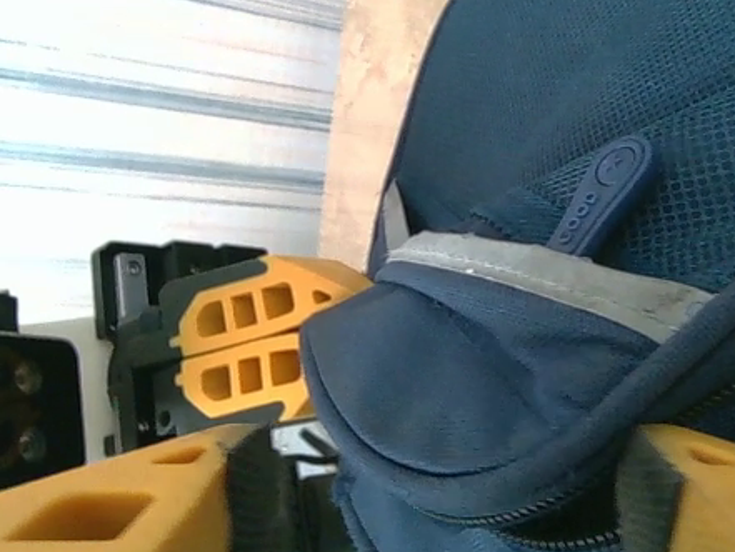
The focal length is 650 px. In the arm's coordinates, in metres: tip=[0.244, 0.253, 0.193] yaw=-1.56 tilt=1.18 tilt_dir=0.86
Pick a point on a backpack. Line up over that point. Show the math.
Backpack: pixel (682, 190)
Spot straight below the gripper: (490, 462)
Offset right in the picture ~ 0.004 m
Offset up in the picture ~ 0.045 m
Picture right, in the arm's axes = (cos(yaw), sin(yaw)) = (cos(-1.56), sin(-1.56)) = (0.011, -1.000)
Picture up, in the arm's axes = (-sin(yaw), cos(yaw)) = (1.000, 0.011)
Move = offset right * picture right + offset up * picture up = 0.004 * (0.011, -1.000) + 0.045 * (1.000, 0.011) = (0.045, -0.004) m
Target = tip + move = (0.244, 0.253) + (0.045, -0.004) = (0.289, 0.249) m
Length of the move = sqrt(0.045**2 + (-0.004)**2) = 0.045 m
Lined up before the move (within 0.02 m)? 0.045 >= 0.02, so no
